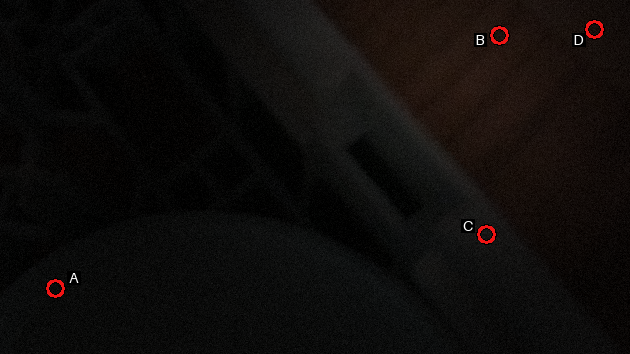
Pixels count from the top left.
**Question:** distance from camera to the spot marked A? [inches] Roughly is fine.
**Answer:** 5 inches

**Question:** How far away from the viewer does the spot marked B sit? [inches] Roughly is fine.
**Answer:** 9 inches

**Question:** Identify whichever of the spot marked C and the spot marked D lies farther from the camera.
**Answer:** the spot marked D

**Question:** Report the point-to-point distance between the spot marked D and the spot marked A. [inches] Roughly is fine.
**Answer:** 7 inches

